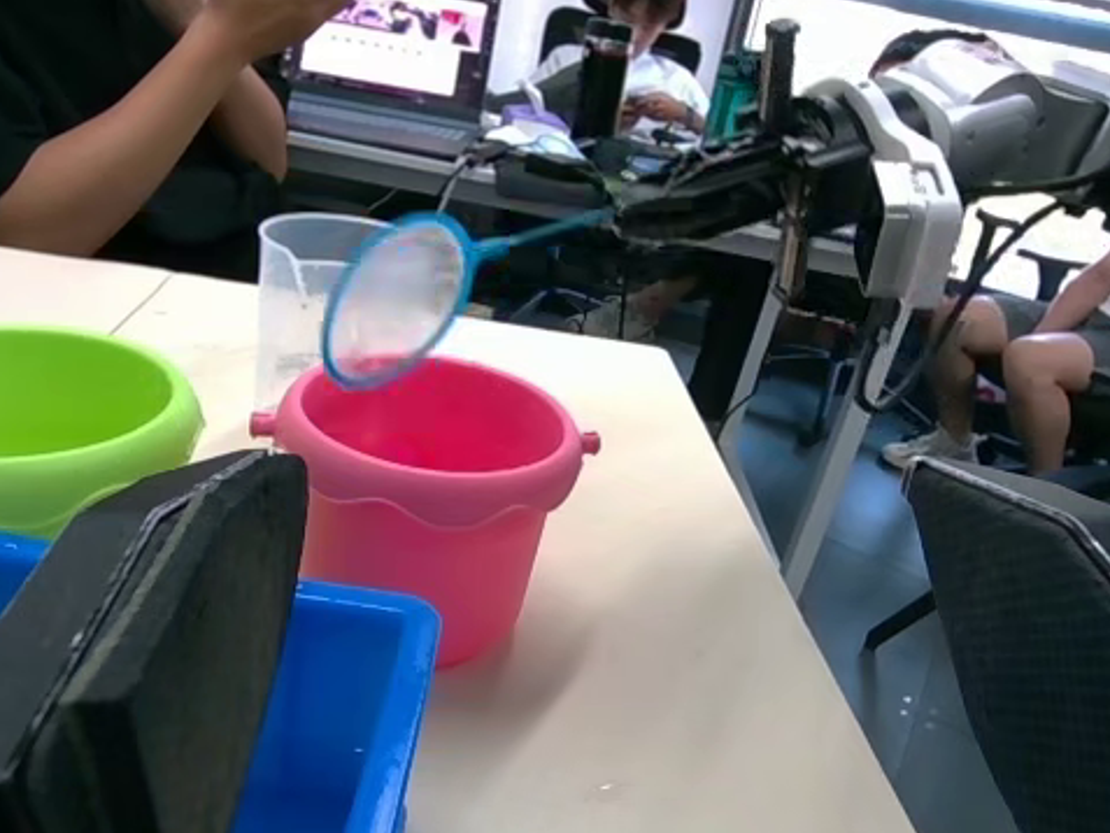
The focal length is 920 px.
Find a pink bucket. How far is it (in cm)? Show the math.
Location: (410, 524)
Edges: (286, 393), (535, 557)
Size in the image = sqrt((535 - 286)^2 + (557 - 393)^2) = 298 px
Physical size: about 11.2 cm
Distance from the camera = focal length * physical size / size in the image = 920 * 11.2 / 298 = 34.6 cm
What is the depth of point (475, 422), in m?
0.420
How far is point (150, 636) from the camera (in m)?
0.061
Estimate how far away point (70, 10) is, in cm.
87.4
